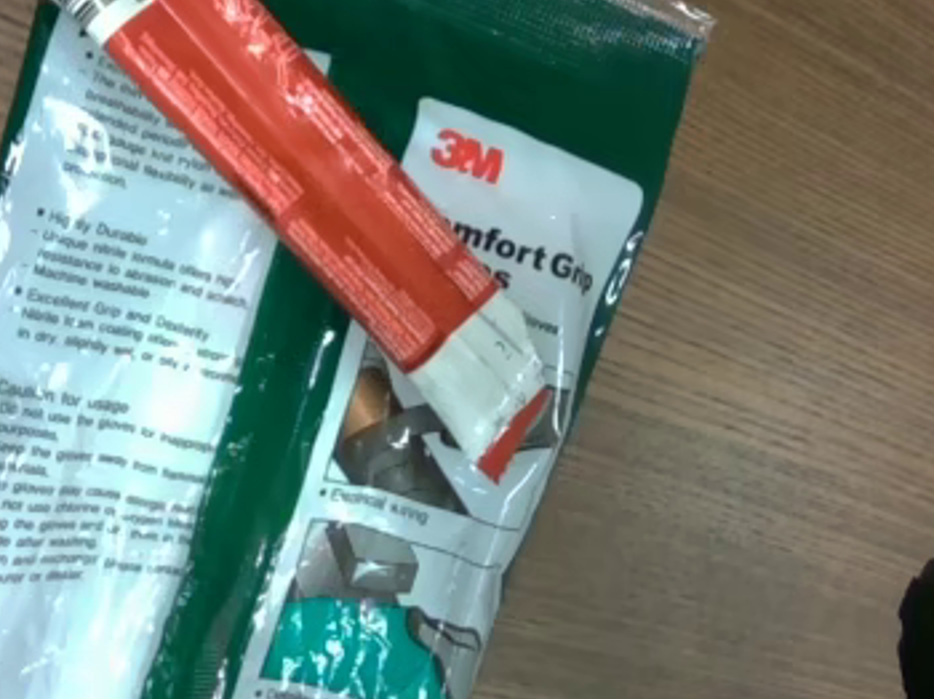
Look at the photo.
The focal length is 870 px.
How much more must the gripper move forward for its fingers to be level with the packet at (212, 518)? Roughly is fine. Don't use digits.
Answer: Seventy-one millimetres
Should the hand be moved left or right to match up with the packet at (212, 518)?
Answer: Left
